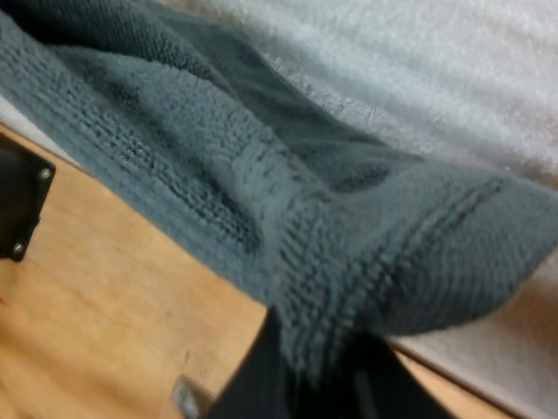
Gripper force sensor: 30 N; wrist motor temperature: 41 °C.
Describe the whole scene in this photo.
A crumpled, grey-green cloth with a towel-like texture stretches across the view, with its lower part at the dark gripper at the bottom edge. Behind it are a pale, whitish sheet-like surface and a light wooden surface. A black object with small metal-looking fasteners sits at the left edge.
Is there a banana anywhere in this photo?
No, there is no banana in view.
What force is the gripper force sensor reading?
The gripper force sensor is reading 30 N.
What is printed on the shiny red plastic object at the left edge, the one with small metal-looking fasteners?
The object with the fasteners at the left edge is black rather than red, and no printing can be seen on it.
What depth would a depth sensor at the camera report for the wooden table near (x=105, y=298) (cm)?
44.5 centimeters.
